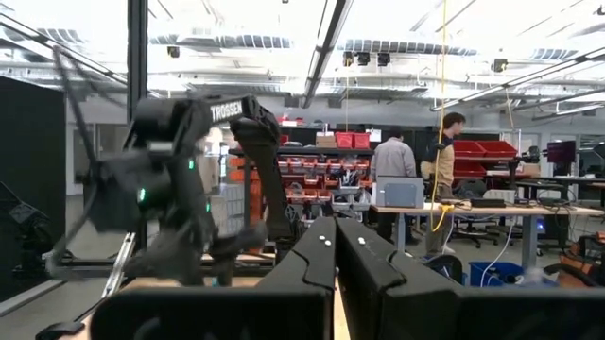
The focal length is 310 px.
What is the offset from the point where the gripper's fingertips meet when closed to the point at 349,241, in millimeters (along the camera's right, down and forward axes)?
(2, 0, -27)

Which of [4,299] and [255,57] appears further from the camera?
[255,57]

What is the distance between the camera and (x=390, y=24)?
3.542 metres

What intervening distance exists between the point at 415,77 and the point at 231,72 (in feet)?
8.854

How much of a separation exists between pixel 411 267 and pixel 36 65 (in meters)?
5.538

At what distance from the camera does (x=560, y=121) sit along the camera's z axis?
4689 millimetres

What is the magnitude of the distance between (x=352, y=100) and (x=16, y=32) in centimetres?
423.1

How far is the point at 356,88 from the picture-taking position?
460.4cm

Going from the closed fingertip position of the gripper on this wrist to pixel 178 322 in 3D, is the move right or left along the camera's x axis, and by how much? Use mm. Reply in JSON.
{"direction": "left", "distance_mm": 25}

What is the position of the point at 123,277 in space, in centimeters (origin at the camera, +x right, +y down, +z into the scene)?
(-41.1, 24.2, 69.2)

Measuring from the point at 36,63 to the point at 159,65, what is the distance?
5.128 feet

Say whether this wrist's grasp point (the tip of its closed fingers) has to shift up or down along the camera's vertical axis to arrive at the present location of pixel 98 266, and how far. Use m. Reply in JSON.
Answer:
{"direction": "down", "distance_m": 0.205}

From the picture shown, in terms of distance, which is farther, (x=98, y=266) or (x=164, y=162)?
(x=98, y=266)

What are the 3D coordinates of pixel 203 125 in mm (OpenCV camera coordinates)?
(-131, -61, 402)

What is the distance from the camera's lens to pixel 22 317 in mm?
2043

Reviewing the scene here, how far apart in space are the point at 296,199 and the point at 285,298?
86.30 inches

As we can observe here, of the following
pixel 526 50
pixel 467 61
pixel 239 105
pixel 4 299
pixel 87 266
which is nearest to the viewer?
pixel 239 105

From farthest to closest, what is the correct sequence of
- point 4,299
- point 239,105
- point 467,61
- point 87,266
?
1. point 467,61
2. point 4,299
3. point 87,266
4. point 239,105

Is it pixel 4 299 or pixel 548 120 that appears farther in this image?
pixel 548 120

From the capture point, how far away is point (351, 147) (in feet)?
7.556

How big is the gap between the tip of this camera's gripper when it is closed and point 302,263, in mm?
43

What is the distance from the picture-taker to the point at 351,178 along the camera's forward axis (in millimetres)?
2259

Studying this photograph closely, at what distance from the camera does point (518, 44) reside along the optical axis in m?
3.694

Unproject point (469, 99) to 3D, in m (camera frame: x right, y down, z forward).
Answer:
(2.556, -1.102, 4.684)

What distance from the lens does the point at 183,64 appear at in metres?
4.302

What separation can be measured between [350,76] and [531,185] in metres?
2.640

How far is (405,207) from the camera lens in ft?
7.156
